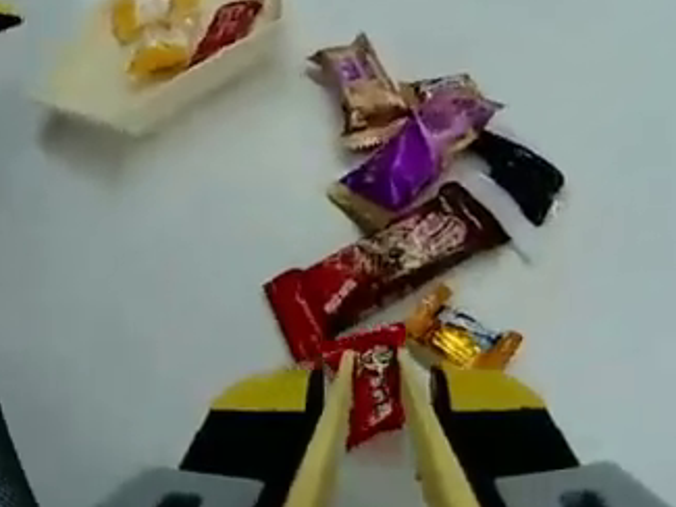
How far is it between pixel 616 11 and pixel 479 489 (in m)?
0.334

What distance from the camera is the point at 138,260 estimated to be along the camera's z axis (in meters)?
0.203

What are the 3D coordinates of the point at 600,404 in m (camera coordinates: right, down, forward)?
(0.093, 0.060, 0.135)

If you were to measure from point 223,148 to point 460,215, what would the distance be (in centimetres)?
13.3

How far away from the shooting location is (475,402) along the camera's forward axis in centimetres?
8.8

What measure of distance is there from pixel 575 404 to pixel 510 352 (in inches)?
1.30

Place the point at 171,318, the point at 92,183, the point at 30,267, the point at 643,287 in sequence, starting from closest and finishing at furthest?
the point at 643,287, the point at 171,318, the point at 30,267, the point at 92,183

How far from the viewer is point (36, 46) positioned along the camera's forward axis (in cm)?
37.1

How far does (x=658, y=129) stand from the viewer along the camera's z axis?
7.29 inches

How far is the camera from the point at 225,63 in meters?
0.229

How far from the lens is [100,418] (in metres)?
0.166

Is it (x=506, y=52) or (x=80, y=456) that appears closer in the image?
(x=80, y=456)

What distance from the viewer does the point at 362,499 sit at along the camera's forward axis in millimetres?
137

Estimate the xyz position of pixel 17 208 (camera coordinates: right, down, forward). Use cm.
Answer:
(-21.9, -1.9, 24.0)

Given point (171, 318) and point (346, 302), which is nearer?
point (346, 302)

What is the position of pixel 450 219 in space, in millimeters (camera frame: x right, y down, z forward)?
(45, -13, 172)

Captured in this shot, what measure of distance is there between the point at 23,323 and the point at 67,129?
15.0 cm

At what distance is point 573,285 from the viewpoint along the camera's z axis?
15.9cm

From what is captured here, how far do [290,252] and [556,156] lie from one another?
0.134 m

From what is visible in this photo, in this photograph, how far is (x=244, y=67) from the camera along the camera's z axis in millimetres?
243

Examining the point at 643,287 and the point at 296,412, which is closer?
the point at 296,412

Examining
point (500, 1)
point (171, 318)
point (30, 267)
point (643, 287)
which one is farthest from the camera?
point (500, 1)

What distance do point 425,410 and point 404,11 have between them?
271mm
